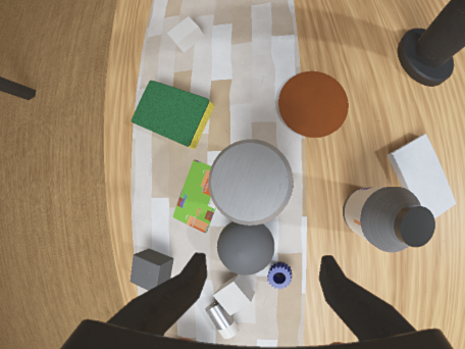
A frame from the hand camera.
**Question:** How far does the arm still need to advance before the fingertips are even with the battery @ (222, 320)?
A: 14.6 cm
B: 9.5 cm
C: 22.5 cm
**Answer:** A: 14.6 cm

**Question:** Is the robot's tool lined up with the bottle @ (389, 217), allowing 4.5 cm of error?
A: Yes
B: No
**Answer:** B: No

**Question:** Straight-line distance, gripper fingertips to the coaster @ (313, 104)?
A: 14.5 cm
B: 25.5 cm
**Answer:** B: 25.5 cm

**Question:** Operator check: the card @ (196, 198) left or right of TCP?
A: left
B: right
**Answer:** A: left

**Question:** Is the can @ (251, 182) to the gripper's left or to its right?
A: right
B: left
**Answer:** B: left

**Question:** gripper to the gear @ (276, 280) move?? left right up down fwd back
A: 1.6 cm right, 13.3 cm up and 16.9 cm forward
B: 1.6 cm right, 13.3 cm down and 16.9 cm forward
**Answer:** B: 1.6 cm right, 13.3 cm down and 16.9 cm forward

